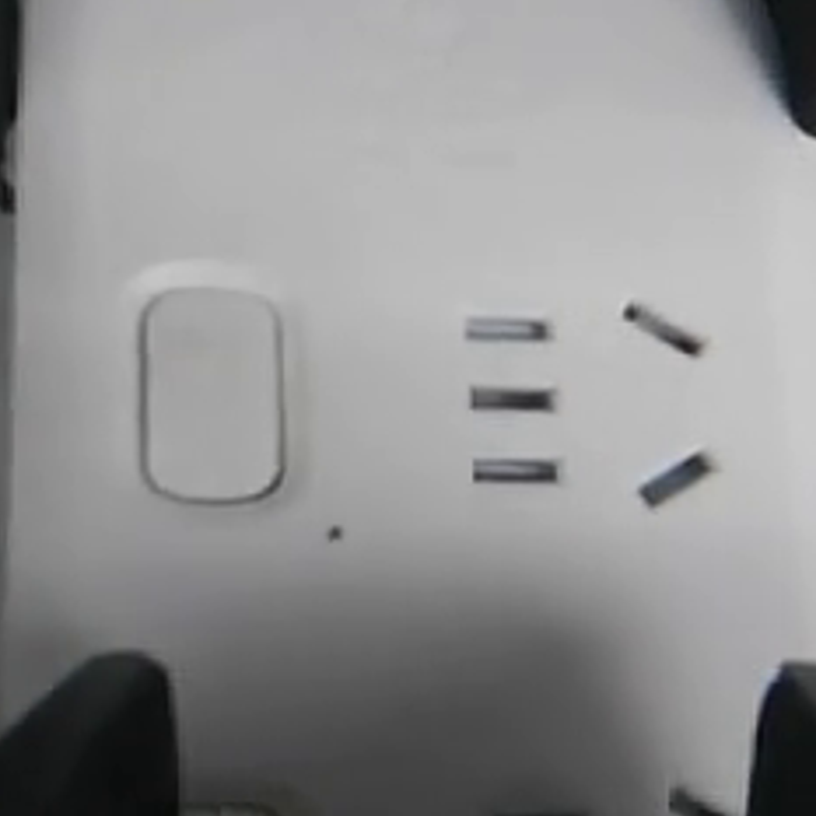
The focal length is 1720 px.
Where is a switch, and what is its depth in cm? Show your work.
Pixel: (215, 450)
Opposite edges: (213, 288), (213, 502)
Size in pixels = 502 - 288 = 214 px
True size ~ 1.8 cm
Depth = focal length * true size / size in pixels = 1720 * 1.8 / 214 = 14.5 cm
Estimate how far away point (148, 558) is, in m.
0.138
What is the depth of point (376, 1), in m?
0.156
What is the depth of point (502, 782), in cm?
14.0
